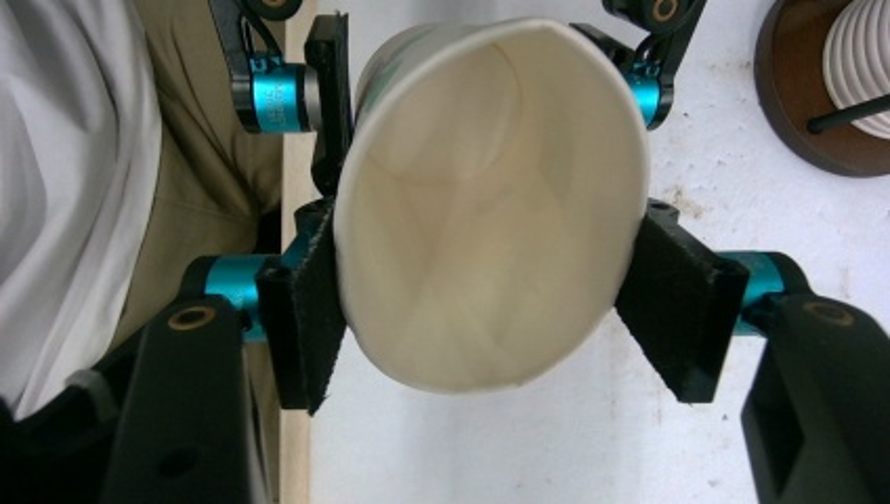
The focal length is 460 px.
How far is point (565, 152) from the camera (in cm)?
10.9
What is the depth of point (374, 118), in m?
0.073
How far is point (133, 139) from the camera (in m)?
0.265
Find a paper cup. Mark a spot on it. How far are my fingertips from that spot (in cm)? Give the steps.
Where the fingertips would meet: pixel (480, 278), depth ≈ 11.2 cm
Paper cup: pixel (496, 179), depth ≈ 13.9 cm
Ahead = object depth - fingertip depth = 13.9 - 11.2 = 2.7 cm
Right of the fingertips ≈ 0.7 cm
Down from the fingertips ≈ -2.8 cm
Total distance = sqrt(ahead^2 + right^2 + down^2) = sqrt(2.7^2 + 0.7^2 + (-2.8)^2) = 4.0 cm
